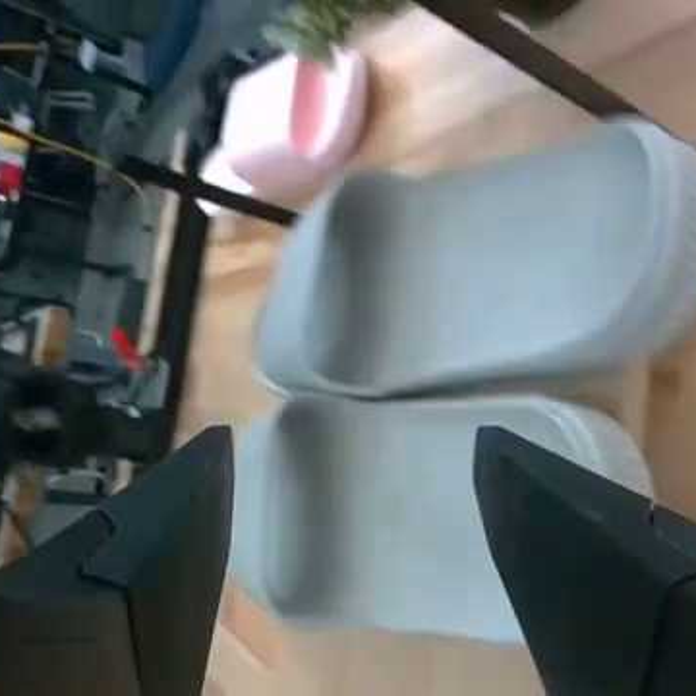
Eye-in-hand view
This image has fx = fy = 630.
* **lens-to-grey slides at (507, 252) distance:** 22.2 centimeters
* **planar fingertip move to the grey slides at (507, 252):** 6.0 centimeters to the right, 0.8 centimeters up
